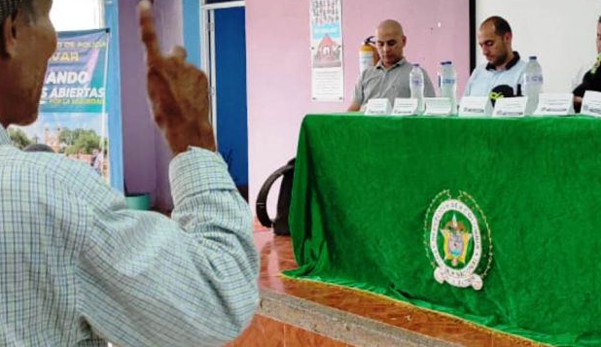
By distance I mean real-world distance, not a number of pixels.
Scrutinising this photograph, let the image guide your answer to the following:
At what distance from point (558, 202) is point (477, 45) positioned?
2846mm

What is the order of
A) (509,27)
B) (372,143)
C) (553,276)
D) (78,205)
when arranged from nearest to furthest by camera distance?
(78,205) < (553,276) < (372,143) < (509,27)

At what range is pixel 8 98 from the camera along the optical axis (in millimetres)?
840

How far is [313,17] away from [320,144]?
3288 mm

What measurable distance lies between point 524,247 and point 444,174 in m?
0.41

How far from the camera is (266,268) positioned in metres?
3.75

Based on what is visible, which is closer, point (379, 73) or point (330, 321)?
point (330, 321)

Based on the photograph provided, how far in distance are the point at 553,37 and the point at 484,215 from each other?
2.37 meters

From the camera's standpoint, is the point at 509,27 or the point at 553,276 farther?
the point at 509,27

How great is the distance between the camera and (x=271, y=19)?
280 inches

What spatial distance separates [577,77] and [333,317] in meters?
2.55

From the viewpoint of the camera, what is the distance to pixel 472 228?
2.96 meters

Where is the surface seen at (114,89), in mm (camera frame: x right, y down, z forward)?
(-1717, -771, 7631)

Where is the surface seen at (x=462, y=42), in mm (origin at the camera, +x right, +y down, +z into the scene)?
(1049, -853, 5450)

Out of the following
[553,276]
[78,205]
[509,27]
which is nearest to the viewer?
[78,205]

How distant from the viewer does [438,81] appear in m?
5.57

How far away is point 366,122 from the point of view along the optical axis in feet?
11.0

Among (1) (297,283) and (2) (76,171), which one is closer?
(2) (76,171)

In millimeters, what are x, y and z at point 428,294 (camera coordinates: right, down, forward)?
(473, 446, 3153)

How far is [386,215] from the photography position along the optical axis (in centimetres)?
329

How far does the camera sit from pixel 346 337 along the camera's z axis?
9.55 ft

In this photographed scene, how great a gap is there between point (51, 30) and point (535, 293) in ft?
7.25

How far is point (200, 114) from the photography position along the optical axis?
931 millimetres
